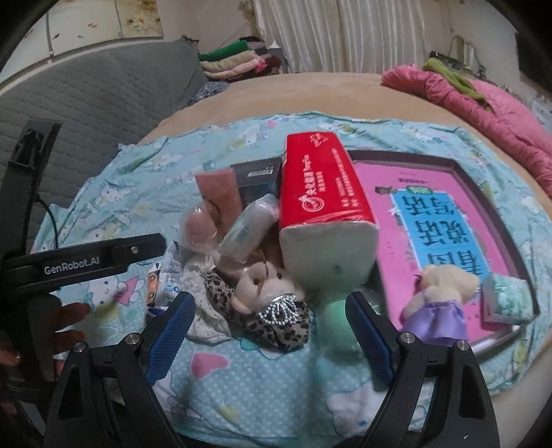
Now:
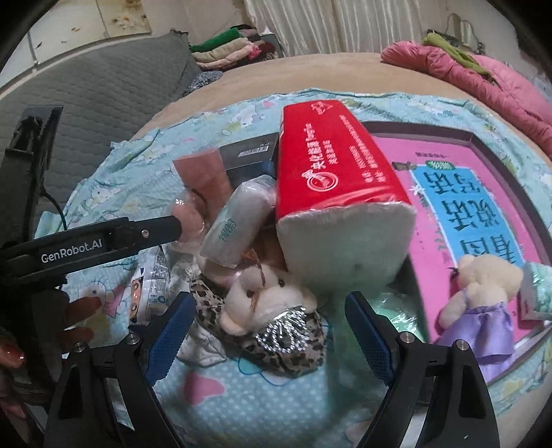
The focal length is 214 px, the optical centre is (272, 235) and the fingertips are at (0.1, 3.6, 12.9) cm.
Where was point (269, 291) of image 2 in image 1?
[270, 280]
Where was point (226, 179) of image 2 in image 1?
[237, 193]
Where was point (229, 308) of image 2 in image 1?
[239, 292]
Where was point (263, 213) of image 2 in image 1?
[269, 224]
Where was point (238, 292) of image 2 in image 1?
[247, 280]
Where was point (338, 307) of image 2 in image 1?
[322, 301]
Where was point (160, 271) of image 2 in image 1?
[175, 266]
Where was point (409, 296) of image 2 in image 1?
[375, 292]
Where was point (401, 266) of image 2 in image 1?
[371, 269]
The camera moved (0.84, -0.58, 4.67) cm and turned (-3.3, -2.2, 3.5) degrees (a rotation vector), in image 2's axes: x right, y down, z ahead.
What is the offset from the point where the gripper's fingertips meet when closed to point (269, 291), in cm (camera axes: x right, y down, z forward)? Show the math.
Match in image 1: (270, 280)
Lens distortion: small
Without the rotation = (270, 280) rotated by (3.3, 2.2, -3.5) degrees = (281, 267)
Parallax in y = 267 − 291 = -24 px
Pixels from centre = 267 − 235 = 32 px
Depth = (focal length × move down − pixels from centre × move ahead) ÷ parallax = (214 × (-0.58) − 32 × 4.67) ÷ (-24) = (-124.12 − 149.44) ÷ (-24) = -273.56 ÷ (-24) = 11.4 cm
Right of the camera = (x − centre x) × depth ÷ focal length = (269 − 272) × 11.4 ÷ 214 = -0.2 cm
Down from the camera = (y − centre y) × depth ÷ focal length = (291 − 235) × 11.4 ÷ 214 = 3.0 cm
Offset = (right, down, depth) − fingertips = (-0.2, 3.0, 11.4) − (0.1, 3.6, 12.9) = (-0.3, -0.6, -1.5) cm
Between the fingers? yes
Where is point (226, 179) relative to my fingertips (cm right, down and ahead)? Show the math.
Match in image 1: (237, 193)
Lens distortion: too large to triangulate
Depth ≈ 17.9 cm
Right of the camera ≈ -4.0 cm
Down from the camera ≈ -5.0 cm
Offset = (right, down, depth) − fingertips = (-4.0, -5.0, 17.9) − (0.1, 3.6, 12.9) = (-4.1, -8.6, 5.0) cm
Between the fingers? no
